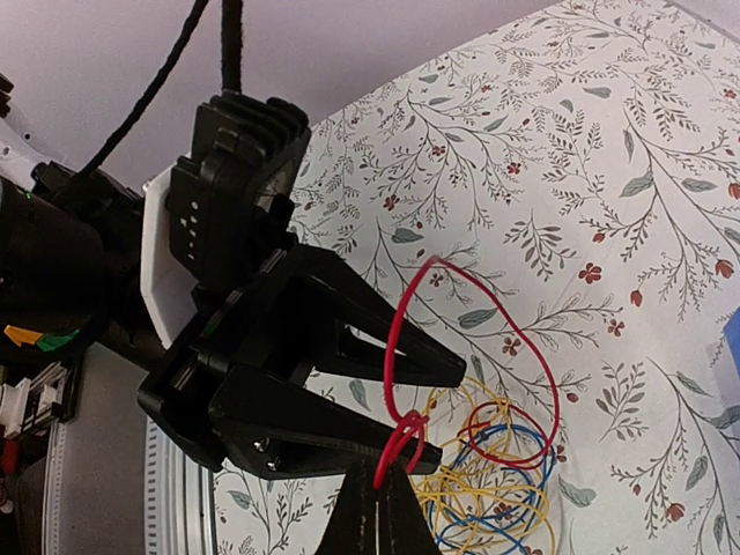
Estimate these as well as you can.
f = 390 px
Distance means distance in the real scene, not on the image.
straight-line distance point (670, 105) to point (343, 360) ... 36.7 cm.
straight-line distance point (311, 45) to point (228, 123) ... 53.0 cm.
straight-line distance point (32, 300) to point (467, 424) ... 25.7 cm.
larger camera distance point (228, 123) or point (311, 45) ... Point (311, 45).
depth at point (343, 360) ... 18.1 cm.
